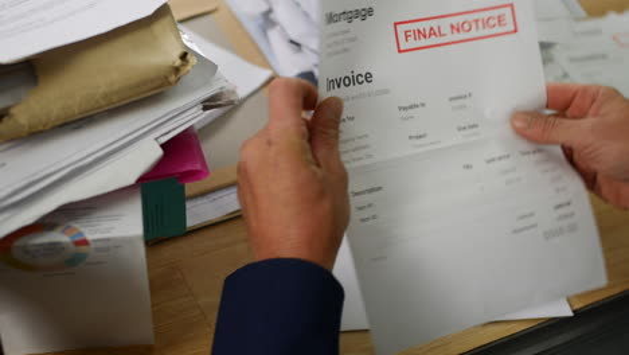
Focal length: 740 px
distance from the pink folder near (x=180, y=160) to the white paper sheet near (x=542, y=311)?
37.5 centimetres
